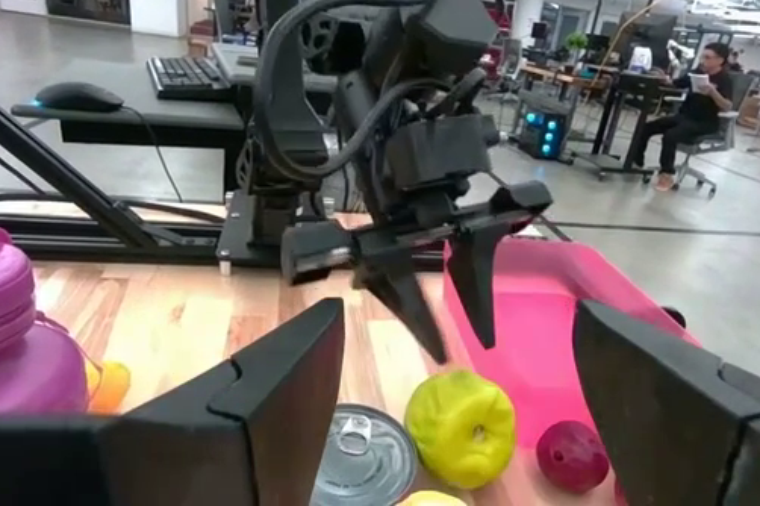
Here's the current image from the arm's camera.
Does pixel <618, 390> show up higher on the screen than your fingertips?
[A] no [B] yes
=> A
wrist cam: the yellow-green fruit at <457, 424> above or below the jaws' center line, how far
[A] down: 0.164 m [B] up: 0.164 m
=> A
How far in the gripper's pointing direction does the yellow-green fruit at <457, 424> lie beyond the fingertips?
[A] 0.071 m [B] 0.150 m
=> B
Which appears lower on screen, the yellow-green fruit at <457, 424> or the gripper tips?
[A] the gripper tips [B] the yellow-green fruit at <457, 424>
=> B
